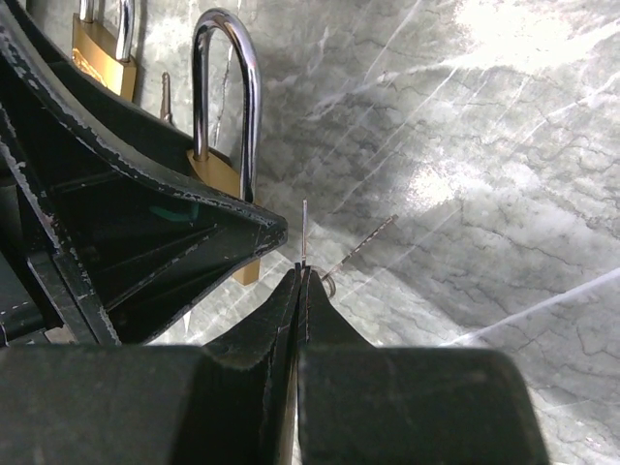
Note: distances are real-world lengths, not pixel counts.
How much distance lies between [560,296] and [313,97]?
12.0cm

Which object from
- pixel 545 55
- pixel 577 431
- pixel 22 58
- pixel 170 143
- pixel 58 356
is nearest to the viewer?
pixel 58 356

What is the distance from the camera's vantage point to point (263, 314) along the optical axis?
9.6cm

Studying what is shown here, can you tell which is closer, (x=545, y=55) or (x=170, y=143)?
(x=545, y=55)

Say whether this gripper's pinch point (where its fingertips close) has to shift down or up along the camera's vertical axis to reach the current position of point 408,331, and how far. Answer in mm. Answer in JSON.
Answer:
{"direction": "down", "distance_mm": 26}

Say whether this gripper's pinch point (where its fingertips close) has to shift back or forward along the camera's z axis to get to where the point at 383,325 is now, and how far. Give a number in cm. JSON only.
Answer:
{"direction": "forward", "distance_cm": 2.4}

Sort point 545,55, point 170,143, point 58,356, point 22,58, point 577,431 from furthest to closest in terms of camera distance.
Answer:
1. point 170,143
2. point 577,431
3. point 545,55
4. point 22,58
5. point 58,356

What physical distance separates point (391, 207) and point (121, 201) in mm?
98

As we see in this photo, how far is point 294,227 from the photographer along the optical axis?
192mm

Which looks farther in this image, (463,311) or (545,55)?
(463,311)

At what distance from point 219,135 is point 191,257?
0.10 meters

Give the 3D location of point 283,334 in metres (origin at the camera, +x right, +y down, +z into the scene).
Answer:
(-0.007, 0.023, 0.084)

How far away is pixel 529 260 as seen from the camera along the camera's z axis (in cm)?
12.7

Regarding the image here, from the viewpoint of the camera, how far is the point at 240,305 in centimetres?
24.0

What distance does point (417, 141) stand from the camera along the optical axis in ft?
0.46

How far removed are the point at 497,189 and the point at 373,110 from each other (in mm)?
55

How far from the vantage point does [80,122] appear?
0.275ft

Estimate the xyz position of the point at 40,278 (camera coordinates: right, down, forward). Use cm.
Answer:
(-7.0, 1.2, 9.5)

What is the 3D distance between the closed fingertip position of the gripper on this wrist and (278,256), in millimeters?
58

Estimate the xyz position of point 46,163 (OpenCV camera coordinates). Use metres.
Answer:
(-0.063, -0.016, 0.087)

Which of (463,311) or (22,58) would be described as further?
(463,311)

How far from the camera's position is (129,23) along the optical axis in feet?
0.72

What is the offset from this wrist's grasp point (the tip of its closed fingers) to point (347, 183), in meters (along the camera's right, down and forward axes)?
(0.018, -0.039, 0.015)

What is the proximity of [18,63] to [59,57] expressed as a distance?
7.9cm

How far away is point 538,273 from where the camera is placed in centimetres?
12.6

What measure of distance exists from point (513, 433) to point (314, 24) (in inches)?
6.30

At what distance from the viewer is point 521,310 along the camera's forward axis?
5.23 inches
